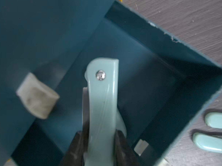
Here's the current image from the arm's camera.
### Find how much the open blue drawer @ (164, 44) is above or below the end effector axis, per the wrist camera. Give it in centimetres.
Target offset 5.4 centimetres up.

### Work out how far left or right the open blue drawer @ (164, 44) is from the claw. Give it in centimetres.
About 7.0 centimetres right.

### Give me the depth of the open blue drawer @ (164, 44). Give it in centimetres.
Around 12.5 centimetres.

